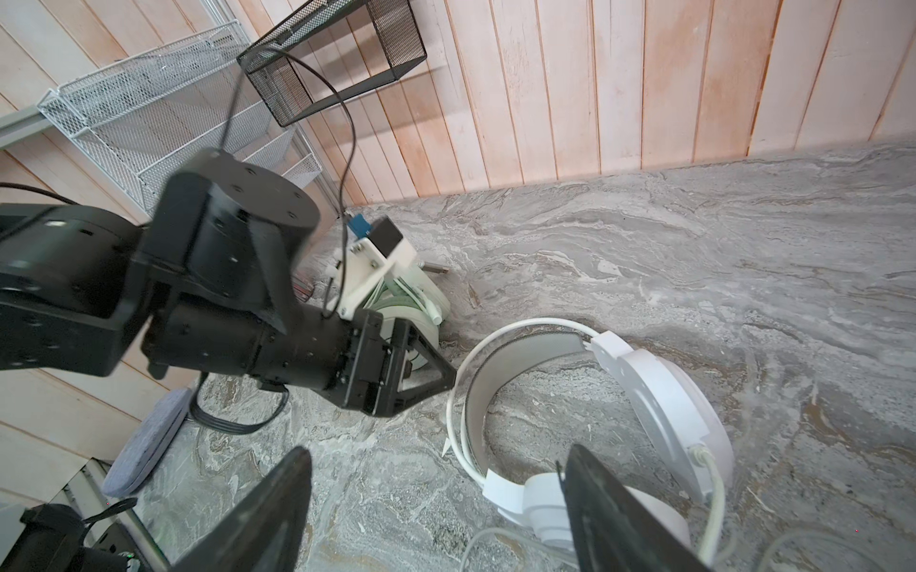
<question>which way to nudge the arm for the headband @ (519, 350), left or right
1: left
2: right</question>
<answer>2</answer>
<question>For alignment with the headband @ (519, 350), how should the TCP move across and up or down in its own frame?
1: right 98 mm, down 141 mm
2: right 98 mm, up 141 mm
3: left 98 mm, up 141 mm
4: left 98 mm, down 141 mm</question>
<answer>1</answer>
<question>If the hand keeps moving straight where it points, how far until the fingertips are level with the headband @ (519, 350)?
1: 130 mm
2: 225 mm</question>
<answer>2</answer>
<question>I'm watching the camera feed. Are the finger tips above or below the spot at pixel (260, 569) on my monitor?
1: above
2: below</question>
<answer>1</answer>
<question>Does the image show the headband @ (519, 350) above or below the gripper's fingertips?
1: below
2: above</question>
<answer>2</answer>
